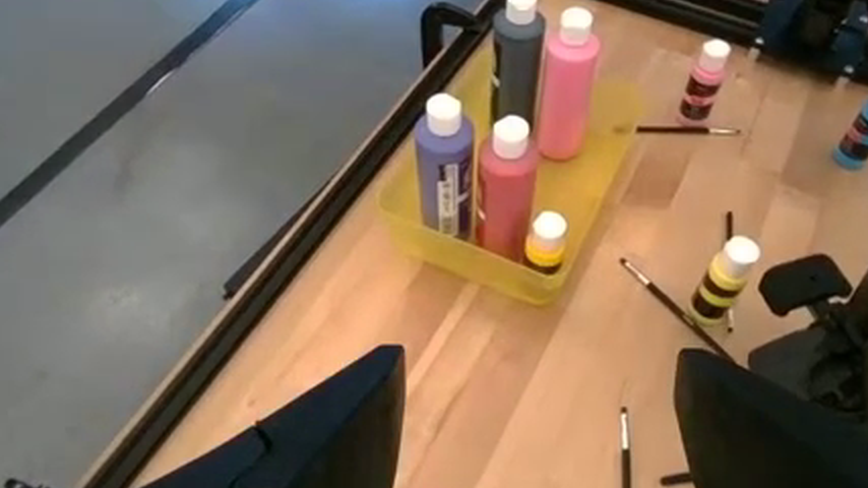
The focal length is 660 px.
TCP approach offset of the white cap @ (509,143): 16.2 inches
